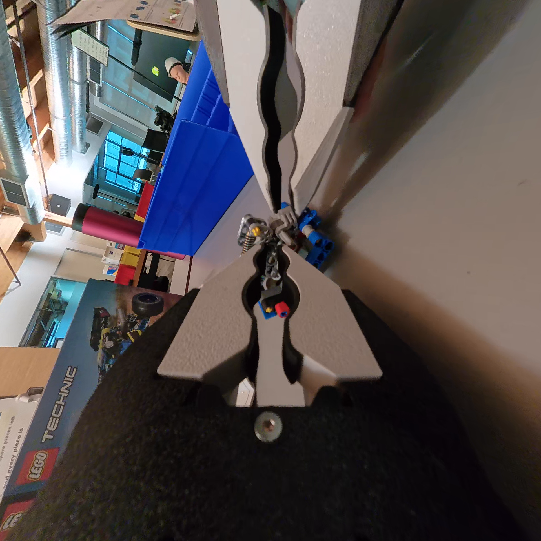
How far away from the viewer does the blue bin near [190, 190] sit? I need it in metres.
0.320 m or so.
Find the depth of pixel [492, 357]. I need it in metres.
0.078 m from the camera.
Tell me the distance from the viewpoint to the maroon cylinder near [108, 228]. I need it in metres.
About 0.472 m from the camera.
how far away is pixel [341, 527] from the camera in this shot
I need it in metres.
0.038 m.
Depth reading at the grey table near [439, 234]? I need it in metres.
Roughly 0.102 m.
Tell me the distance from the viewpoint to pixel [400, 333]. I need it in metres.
I'd say 0.105 m.
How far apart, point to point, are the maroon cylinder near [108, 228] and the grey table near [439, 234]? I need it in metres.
About 0.559 m apart.
